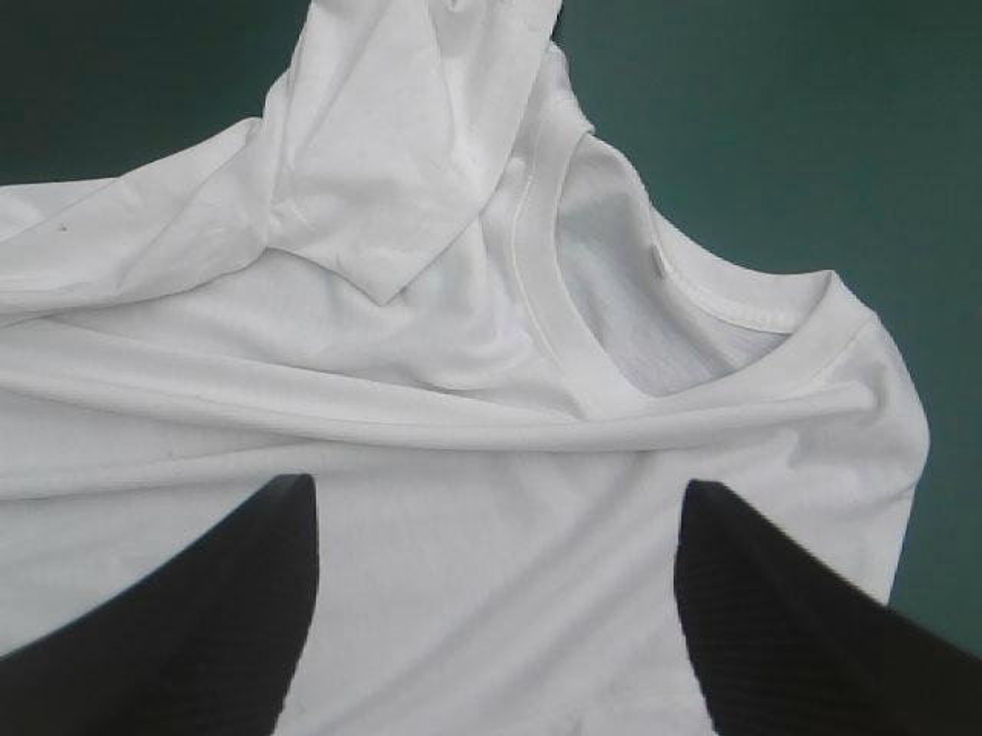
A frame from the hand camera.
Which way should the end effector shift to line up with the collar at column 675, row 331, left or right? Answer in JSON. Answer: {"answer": "right"}
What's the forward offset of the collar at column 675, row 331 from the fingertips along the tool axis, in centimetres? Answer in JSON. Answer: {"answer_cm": 21.5}
